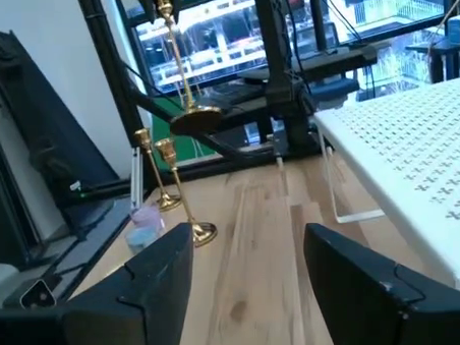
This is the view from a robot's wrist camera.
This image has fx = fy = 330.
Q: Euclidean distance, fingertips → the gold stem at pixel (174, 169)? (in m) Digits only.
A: 0.383
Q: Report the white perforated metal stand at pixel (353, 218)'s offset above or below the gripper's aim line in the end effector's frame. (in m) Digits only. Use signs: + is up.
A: -0.155
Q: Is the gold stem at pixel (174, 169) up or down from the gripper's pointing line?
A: down
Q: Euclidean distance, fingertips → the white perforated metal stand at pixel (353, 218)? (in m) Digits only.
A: 0.386
